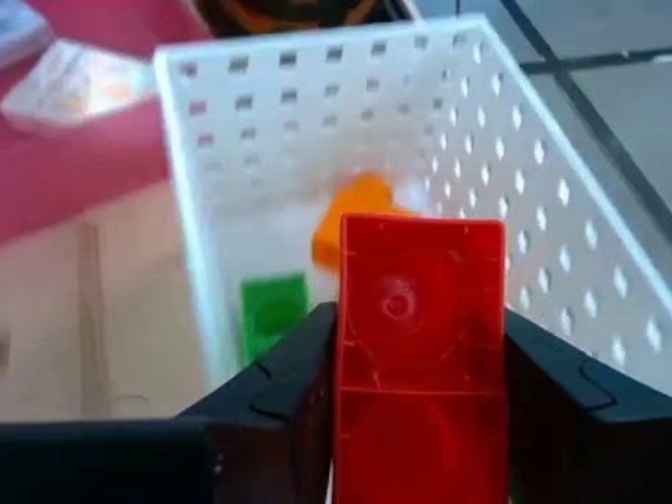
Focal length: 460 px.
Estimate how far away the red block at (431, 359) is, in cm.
8.5
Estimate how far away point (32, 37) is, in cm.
31.4
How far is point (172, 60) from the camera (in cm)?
17.0
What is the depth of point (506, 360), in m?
0.083
